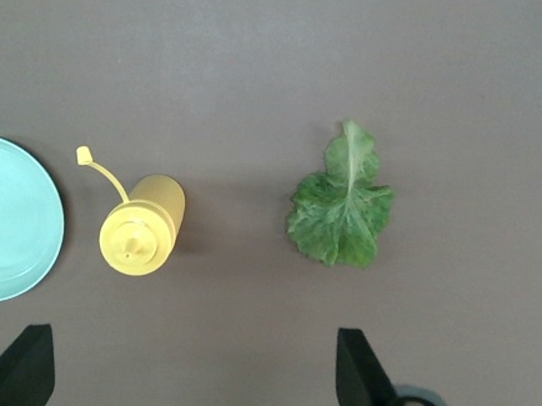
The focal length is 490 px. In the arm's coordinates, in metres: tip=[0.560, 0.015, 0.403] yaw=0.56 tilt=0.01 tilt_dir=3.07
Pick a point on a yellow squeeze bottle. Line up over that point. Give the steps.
Yellow squeeze bottle: pixel (141, 227)
Where the gripper would land: (223, 178)
Gap right in the image ≈ -0.064 m
Gap up in the image ≈ -0.017 m
Image right, in the arm's axes = (cos(yaw), sin(yaw)) = (cos(0.56), sin(0.56)) = (0.847, 0.531)
Image up, in the arm's axes = (-sin(yaw), cos(yaw)) = (-0.531, 0.847)
Move = gap right × image right + gap up × image up = -0.064 × (0.847, 0.531) + (-0.017) × (-0.531, 0.847) = (-0.045, -0.048) m
New position = tip + move = (0.560, 0.015) + (-0.045, -0.048) = (0.515, -0.033) m
Distance to move = √((-0.045)² + (-0.048)²) = 0.066 m
Lined up already (within 0.02 m)? 0.066 ≥ 0.02, so no
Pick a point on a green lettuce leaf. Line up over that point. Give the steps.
Green lettuce leaf: pixel (337, 217)
Where the gripper would land: (223, 178)
Gap right in the image ≈ 0.131 m
Gap up in the image ≈ -0.044 m
Image right, in the arm's axes = (cos(yaw), sin(yaw)) = (cos(0.56), sin(0.56)) = (0.847, 0.531)
Image up, in the arm's axes = (-sin(yaw), cos(yaw)) = (-0.531, 0.847)
Move = gap right × image right + gap up × image up = 0.131 × (0.847, 0.531) + (-0.044) × (-0.531, 0.847) = (0.134, 0.032) m
New position = tip + move = (0.560, 0.015) + (0.134, 0.032) = (0.694, 0.047) m
Distance to move = √(0.134² + 0.032²) = 0.138 m
Lined up already (within 0.02 m)? 0.138 ≥ 0.02, so no
